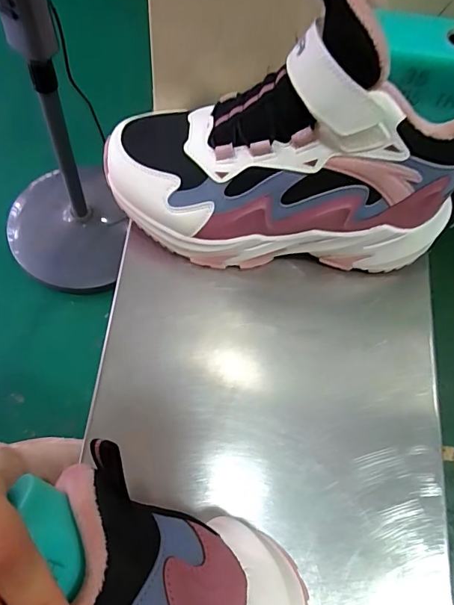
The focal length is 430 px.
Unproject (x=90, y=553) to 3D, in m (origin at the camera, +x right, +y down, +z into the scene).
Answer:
(-0.051, 0.093, 0.139)

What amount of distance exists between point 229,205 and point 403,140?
10.4cm

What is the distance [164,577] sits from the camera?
0.147m

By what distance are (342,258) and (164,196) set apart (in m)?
0.136

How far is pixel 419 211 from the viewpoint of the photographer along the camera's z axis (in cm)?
30.7

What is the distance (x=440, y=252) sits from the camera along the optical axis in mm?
399

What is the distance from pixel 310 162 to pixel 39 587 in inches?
10.18

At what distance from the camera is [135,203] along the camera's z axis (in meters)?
0.313

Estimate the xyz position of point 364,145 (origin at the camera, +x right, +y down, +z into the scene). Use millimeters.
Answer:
(75, -84, 269)

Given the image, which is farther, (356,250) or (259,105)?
(356,250)

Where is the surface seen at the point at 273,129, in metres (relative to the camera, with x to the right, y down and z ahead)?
(0.024, -0.097, 0.277)

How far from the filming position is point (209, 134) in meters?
0.301

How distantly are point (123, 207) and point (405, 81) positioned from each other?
0.185m

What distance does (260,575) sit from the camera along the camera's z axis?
0.173 meters

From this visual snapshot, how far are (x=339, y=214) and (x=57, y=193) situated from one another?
43.97 inches

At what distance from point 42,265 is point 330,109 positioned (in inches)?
49.52

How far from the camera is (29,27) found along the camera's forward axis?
2.542ft

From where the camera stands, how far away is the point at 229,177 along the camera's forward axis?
0.293 metres

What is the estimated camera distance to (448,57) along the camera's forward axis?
246 millimetres
